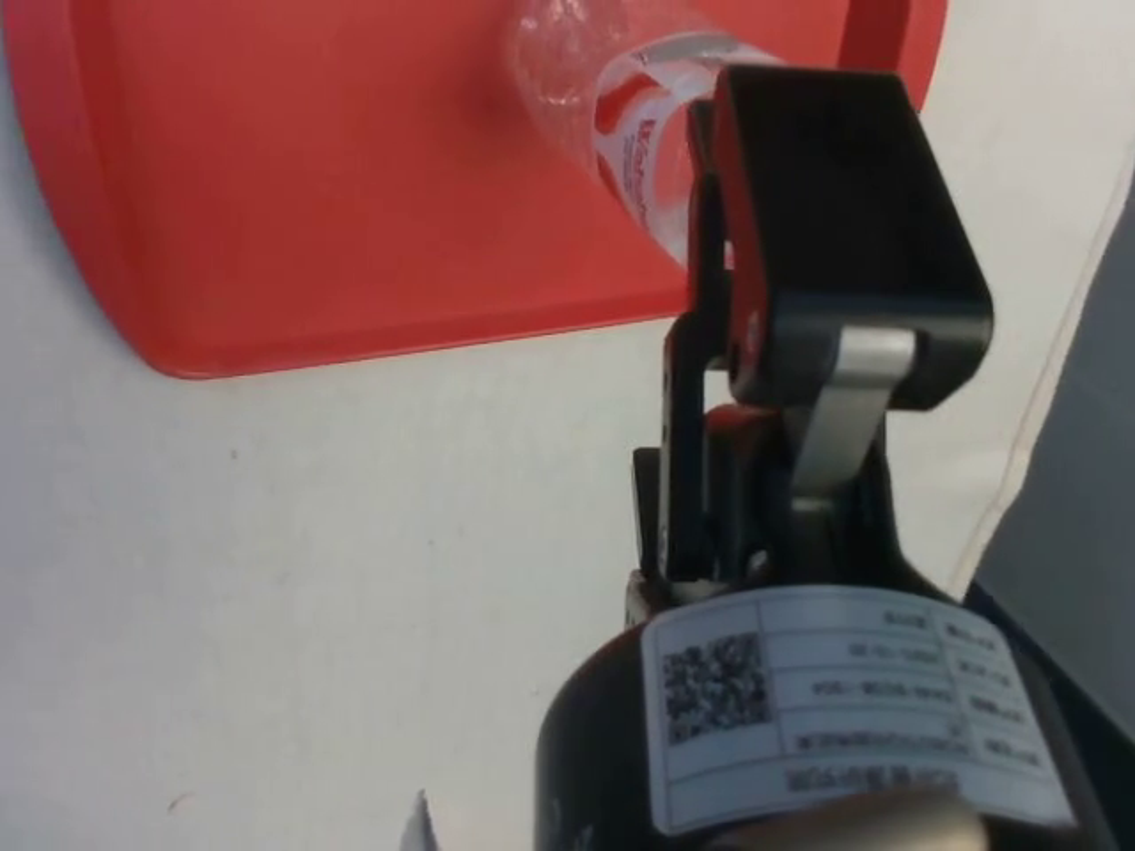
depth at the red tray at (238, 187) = 44.6 cm
